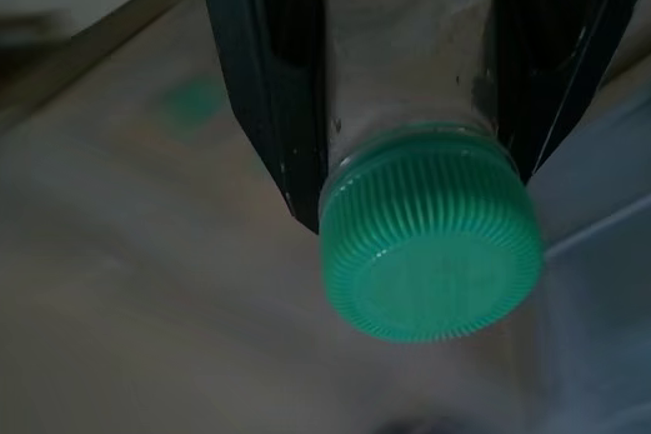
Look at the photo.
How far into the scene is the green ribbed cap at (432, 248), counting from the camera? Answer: 6.4 centimeters
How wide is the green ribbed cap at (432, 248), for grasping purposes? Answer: 2.9 centimeters
